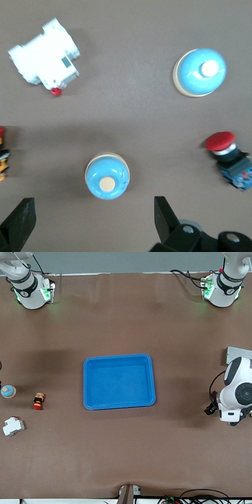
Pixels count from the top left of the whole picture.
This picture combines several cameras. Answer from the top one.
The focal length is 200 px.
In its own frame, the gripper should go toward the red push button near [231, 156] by 17.6cm right and 0.9cm up.
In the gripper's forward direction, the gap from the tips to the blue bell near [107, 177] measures 9.8cm.
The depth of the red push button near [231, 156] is 26.6cm.
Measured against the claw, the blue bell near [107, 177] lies right.
